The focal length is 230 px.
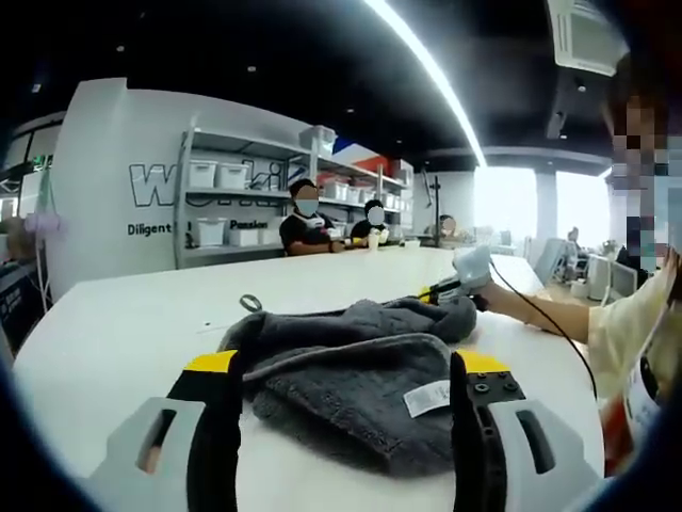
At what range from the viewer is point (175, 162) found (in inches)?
72.12

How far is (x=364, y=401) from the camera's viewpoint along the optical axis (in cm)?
14.6

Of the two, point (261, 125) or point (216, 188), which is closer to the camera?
point (216, 188)

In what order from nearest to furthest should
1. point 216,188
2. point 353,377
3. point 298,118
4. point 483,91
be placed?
point 353,377
point 216,188
point 483,91
point 298,118

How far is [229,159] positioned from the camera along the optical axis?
234.0 cm

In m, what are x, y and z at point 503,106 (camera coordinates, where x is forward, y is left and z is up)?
(2.351, -2.567, 2.411)

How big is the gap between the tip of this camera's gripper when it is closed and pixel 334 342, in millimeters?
101

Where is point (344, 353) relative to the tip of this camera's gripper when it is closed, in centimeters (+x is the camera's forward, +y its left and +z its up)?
(6.4, -0.3, -3.7)

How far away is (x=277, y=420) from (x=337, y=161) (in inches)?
125.21

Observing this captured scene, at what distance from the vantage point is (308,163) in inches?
120.55

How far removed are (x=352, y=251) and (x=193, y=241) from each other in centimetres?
164.3

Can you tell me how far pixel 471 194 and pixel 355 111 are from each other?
3934 mm

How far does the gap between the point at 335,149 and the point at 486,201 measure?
406.3 centimetres

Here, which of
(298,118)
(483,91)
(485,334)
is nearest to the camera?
(485,334)

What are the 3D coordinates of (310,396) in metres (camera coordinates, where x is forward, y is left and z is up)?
(0.145, 0.026, -0.106)

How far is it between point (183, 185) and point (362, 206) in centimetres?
263.1

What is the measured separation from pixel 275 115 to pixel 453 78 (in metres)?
2.61

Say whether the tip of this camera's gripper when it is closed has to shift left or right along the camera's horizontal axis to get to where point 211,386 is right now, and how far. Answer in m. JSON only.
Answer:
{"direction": "left", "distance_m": 0.049}

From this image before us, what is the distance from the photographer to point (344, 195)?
10.771 feet

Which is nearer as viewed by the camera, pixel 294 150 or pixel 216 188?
pixel 216 188

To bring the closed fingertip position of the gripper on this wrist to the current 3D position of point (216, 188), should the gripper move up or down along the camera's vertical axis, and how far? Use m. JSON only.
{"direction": "up", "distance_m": 0.655}

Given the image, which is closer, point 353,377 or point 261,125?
point 353,377

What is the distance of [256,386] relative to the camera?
0.557 feet

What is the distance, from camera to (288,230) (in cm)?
170.2

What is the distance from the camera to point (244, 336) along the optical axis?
0.746 feet

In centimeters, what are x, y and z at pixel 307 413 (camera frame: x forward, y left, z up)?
(14.0, 2.8, -11.9)

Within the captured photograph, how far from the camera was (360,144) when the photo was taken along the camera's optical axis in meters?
4.40
